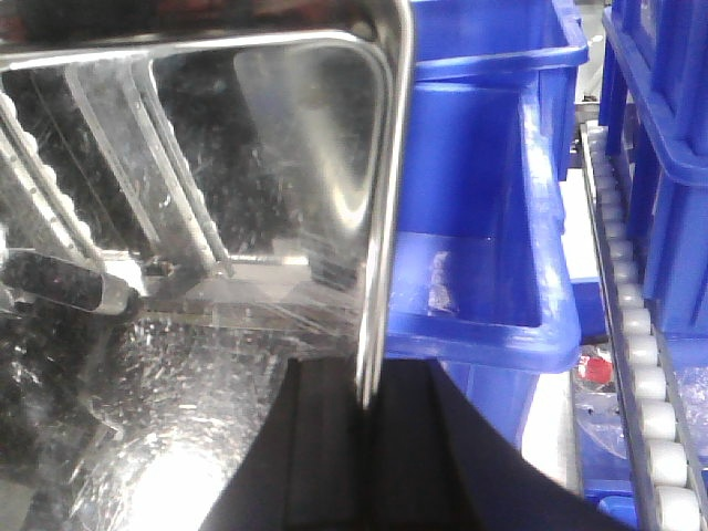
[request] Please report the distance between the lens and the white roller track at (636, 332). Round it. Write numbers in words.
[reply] forty-nine centimetres
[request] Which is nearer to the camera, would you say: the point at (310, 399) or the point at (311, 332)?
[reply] the point at (310, 399)
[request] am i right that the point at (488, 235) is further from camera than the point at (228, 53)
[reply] yes
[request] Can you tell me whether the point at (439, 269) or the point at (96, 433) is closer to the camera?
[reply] the point at (96, 433)
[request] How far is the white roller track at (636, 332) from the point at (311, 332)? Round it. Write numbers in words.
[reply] thirty-nine centimetres
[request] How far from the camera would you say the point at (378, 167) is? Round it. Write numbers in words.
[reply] seventeen centimetres
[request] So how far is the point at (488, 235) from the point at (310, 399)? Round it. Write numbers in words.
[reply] fifty-eight centimetres
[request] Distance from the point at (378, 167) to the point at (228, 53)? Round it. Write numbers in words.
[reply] nine centimetres
